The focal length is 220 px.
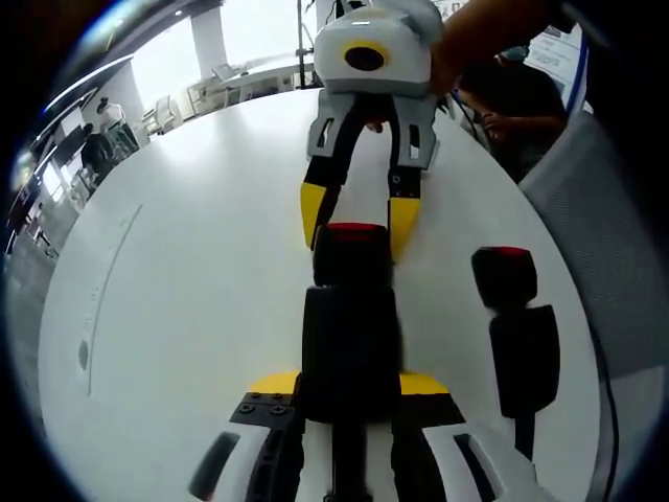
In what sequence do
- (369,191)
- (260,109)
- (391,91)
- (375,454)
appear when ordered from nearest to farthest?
1. (375,454)
2. (391,91)
3. (369,191)
4. (260,109)

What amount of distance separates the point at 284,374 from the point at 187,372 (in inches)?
3.65

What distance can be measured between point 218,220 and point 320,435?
0.207 metres

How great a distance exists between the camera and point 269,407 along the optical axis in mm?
71

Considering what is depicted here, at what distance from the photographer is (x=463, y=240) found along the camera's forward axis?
173 millimetres

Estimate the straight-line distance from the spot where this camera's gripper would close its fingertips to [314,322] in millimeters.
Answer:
36

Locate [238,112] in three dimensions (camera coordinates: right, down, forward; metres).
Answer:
(-0.260, -0.378, 0.401)

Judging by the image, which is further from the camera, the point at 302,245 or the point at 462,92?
the point at 462,92

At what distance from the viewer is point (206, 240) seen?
18.2 centimetres

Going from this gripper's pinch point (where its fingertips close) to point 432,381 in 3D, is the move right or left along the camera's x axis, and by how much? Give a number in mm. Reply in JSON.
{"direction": "right", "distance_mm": 38}

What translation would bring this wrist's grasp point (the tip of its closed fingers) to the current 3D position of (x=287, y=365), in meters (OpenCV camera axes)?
(-0.039, 0.004, 0.011)

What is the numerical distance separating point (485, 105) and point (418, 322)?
1086mm

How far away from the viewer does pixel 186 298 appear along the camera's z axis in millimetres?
151

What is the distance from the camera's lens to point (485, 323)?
13.4 cm

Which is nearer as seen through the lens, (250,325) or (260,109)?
(250,325)

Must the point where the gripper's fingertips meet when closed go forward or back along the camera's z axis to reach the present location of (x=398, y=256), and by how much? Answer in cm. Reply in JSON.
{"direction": "forward", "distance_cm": 3.9}

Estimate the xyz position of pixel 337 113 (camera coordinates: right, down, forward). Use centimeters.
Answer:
(-0.6, -11.8, 14.2)

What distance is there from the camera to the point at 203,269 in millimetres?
165

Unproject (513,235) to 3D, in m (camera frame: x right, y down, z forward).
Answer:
(0.174, -0.031, 0.177)

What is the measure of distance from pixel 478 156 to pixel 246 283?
13.51 inches

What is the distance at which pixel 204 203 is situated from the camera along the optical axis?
212mm

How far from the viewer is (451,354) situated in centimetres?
12.6

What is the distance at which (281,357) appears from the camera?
0.423 ft

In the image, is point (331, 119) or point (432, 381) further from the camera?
point (331, 119)

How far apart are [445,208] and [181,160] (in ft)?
1.424

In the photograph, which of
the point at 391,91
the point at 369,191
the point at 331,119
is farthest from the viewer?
the point at 369,191

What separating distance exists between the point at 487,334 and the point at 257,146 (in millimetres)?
351
